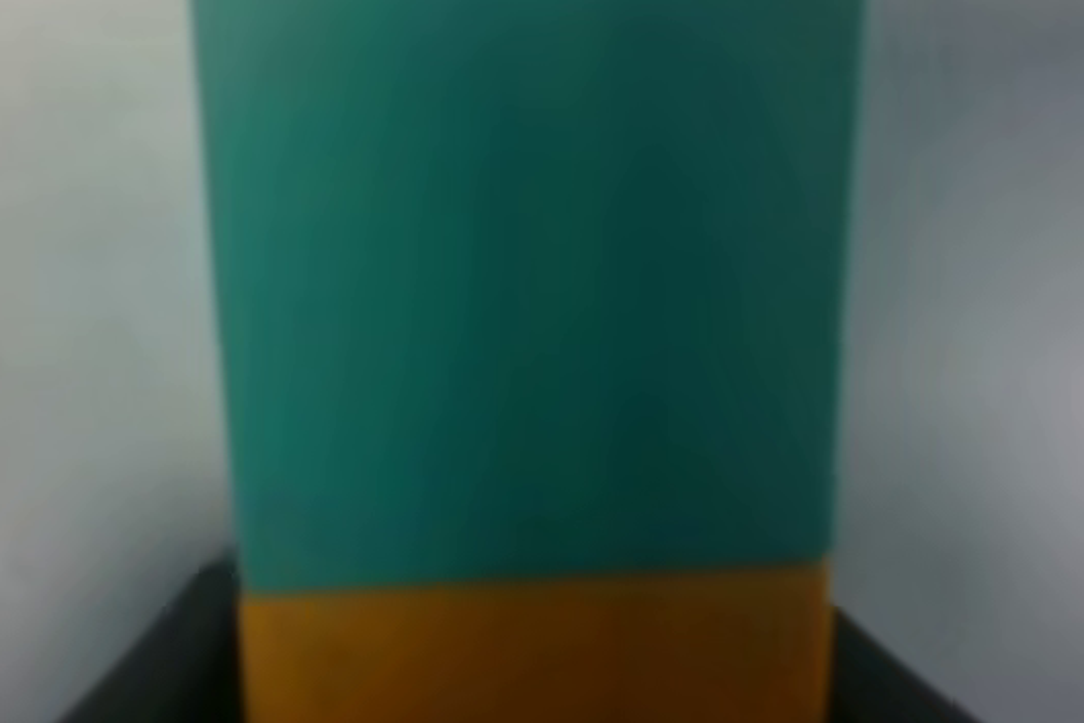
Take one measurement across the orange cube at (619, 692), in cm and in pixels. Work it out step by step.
Real span ≈ 4.7 cm
Endpoints: (243, 716), (826, 679)
Span in the image = √((826 − 243)² + (716 − 679)²) = 584 px
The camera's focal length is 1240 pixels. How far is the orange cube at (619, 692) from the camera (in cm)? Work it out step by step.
Depth = focal length × real span / span in the image = 1240 × 4.7 / 584 = 10.0 cm
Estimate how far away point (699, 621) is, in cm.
9.6
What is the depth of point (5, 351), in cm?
11.8
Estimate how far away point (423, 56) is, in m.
0.084
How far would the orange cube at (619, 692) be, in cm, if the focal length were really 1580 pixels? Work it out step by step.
Depth = focal length × real span / span in the image = 1580 × 4.7 / 584 = 12.7 cm
